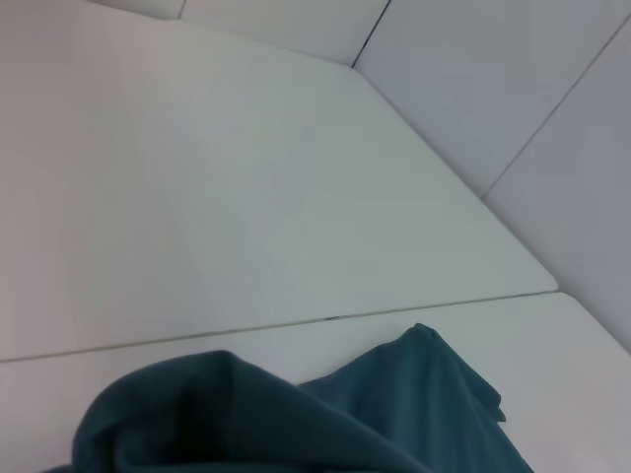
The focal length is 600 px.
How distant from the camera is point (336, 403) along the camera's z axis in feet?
1.572

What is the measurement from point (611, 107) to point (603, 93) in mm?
24

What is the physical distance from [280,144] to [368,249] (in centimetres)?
19.6

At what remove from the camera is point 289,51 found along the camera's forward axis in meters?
1.053

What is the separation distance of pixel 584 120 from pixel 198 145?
54.3 cm

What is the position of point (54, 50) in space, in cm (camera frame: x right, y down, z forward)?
(-29.0, -21.6, 68.9)

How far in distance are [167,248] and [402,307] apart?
255mm

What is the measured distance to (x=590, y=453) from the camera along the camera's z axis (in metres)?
0.594

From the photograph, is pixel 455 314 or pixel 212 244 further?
pixel 455 314

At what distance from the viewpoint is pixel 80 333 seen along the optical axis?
420mm

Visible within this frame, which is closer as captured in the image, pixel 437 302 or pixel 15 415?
pixel 15 415

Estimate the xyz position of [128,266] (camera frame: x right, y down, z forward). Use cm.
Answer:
(-14.7, 2.1, 49.0)

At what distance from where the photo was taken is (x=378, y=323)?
23.30 inches

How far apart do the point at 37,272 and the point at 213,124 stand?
13.73 inches

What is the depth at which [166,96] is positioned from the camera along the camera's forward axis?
0.734m

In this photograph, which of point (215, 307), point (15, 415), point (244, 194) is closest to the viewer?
point (15, 415)

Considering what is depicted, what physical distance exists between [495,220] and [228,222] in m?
0.502

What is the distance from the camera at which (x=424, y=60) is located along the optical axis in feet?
3.429

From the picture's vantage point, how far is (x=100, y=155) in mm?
583

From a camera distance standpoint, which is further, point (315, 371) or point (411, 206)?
point (411, 206)

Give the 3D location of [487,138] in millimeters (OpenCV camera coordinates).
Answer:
(284, -164, 965)

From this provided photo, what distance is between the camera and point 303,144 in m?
0.816

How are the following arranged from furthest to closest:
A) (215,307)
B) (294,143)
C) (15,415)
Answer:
(294,143), (215,307), (15,415)
